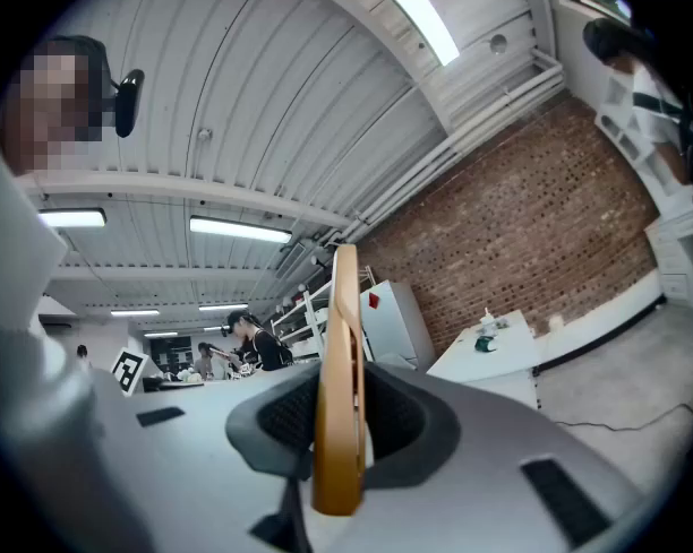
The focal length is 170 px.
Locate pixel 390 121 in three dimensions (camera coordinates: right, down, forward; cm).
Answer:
(48.6, -174.7, 151.2)

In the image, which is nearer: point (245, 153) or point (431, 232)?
point (245, 153)

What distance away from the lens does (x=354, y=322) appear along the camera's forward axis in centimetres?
10.1

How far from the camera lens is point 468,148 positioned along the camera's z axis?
5.084 ft

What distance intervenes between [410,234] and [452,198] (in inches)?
29.29

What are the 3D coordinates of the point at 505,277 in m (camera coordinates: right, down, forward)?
(1.736, 0.010, 1.475)

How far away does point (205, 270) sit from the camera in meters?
2.800

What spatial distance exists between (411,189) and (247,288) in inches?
171.27

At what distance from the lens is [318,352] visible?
268.3 cm

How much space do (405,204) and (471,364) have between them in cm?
224.9

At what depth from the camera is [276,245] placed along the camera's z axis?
300.5cm

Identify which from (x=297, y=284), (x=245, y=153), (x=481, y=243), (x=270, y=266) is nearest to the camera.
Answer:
(x=245, y=153)

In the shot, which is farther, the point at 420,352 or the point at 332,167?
the point at 332,167

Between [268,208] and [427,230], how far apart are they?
6.831 feet

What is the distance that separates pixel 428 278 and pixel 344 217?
168.3 centimetres

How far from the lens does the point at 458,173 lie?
179.8 centimetres

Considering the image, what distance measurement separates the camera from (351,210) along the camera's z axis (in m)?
2.804

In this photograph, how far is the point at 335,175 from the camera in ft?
6.805

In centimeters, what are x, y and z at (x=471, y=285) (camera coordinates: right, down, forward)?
(146.2, 10.5, 174.5)

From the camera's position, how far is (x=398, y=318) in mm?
1748

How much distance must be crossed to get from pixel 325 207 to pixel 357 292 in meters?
2.700

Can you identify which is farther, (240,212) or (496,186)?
(240,212)

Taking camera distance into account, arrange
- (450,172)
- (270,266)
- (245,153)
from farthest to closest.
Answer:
1. (270,266)
2. (450,172)
3. (245,153)
